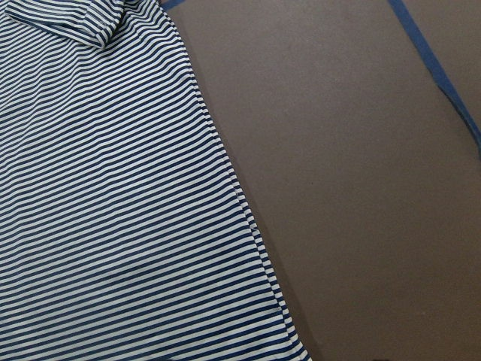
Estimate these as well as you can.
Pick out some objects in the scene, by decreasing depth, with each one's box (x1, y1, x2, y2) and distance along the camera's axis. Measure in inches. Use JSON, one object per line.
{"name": "striped shirt", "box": [0, 0, 310, 361], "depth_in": 12.2}
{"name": "blue tape", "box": [388, 0, 481, 157], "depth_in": 11.0}

